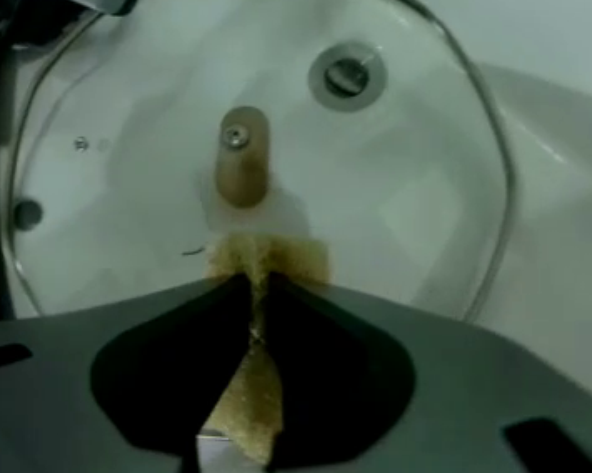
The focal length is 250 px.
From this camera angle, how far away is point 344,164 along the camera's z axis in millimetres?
171

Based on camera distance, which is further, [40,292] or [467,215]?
[40,292]

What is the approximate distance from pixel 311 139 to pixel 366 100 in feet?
0.17

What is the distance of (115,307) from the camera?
0.07m

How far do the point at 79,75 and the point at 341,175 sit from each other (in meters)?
0.25

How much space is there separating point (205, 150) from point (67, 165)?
0.450ft

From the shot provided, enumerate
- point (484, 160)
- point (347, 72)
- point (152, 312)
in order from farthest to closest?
point (347, 72), point (484, 160), point (152, 312)

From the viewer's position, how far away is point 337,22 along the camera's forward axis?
158 mm

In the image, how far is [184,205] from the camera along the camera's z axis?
0.587ft

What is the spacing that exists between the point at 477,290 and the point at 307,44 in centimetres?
22.2

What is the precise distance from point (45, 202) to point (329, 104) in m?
0.27

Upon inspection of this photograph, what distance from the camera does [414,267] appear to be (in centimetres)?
16.2

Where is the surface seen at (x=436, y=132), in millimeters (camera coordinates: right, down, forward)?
(95, -63, 149)

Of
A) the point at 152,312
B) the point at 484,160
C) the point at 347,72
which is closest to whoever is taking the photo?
the point at 152,312

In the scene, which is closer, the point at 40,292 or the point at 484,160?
the point at 484,160

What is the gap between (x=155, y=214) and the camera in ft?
0.58

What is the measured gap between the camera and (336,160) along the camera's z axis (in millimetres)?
172

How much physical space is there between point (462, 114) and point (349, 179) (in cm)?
8.9

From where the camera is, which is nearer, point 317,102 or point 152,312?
point 152,312

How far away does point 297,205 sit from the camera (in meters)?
0.18

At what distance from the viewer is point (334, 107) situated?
0.17 metres

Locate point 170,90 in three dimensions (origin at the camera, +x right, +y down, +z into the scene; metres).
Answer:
(-0.104, -0.117, 0.167)

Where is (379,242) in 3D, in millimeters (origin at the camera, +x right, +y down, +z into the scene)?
(54, 5, 166)
